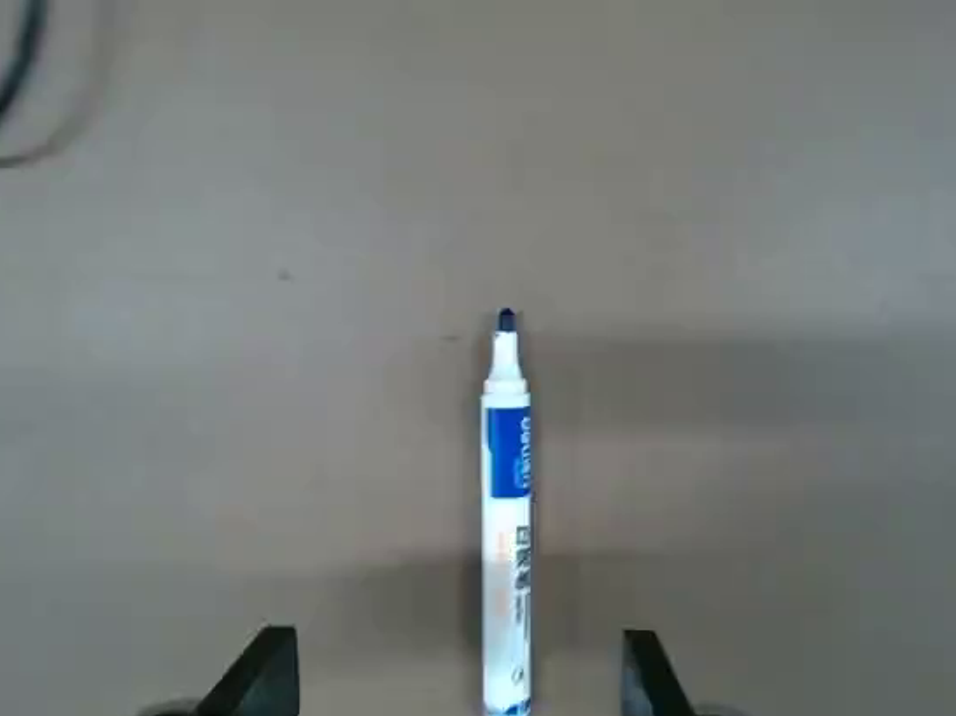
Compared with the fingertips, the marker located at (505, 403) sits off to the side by 0.9 cm to the right.
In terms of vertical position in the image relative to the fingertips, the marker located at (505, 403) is further up.
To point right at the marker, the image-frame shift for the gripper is up.
